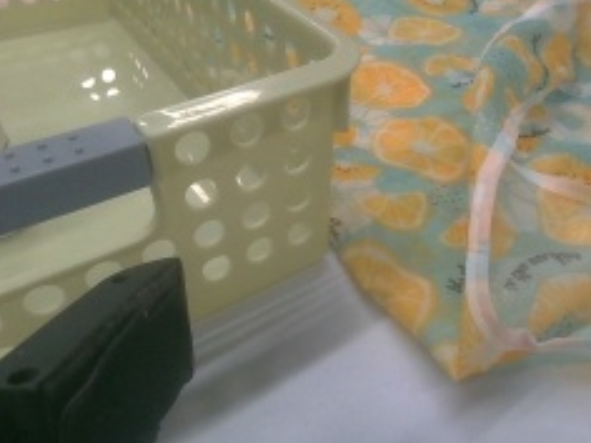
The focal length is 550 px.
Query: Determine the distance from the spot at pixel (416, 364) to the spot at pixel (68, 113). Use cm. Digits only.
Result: 21.8
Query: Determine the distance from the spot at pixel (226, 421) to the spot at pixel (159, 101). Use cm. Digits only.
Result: 18.9
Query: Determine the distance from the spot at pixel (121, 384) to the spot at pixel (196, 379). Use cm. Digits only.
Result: 10.3
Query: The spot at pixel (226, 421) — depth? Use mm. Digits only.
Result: 161
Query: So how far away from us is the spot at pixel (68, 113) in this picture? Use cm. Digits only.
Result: 29.3
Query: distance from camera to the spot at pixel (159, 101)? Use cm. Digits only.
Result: 29.8
